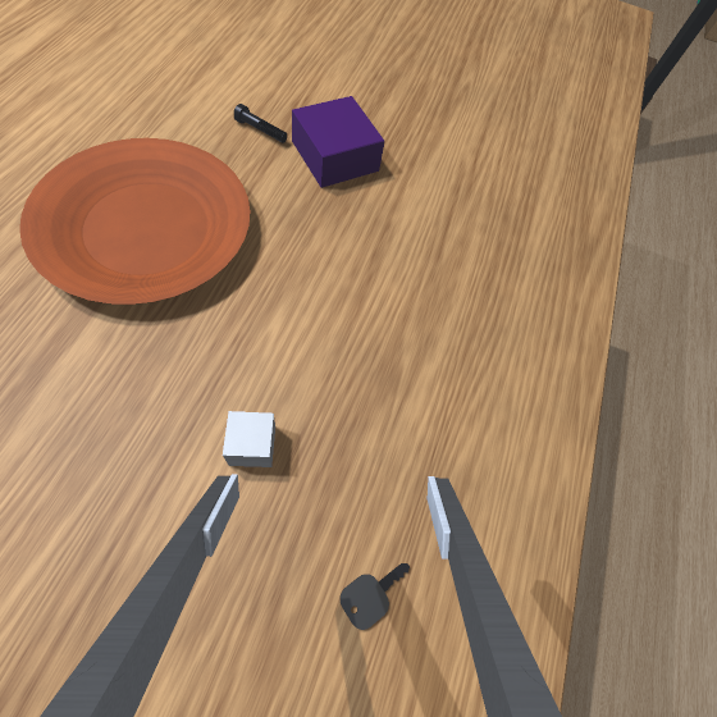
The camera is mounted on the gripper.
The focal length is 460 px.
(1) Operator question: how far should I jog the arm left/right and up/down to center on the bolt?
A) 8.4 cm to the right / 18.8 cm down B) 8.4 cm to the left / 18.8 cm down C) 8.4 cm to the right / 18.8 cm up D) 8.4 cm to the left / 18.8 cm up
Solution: D) 8.4 cm to the left / 18.8 cm up
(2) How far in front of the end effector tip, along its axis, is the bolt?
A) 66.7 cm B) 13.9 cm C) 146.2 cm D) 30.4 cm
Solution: D) 30.4 cm
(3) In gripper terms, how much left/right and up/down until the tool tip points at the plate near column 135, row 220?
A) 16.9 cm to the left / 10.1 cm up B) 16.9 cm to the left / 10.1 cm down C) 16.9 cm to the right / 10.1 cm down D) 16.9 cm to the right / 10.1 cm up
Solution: A) 16.9 cm to the left / 10.1 cm up
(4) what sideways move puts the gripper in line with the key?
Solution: 1.5 cm to the right.
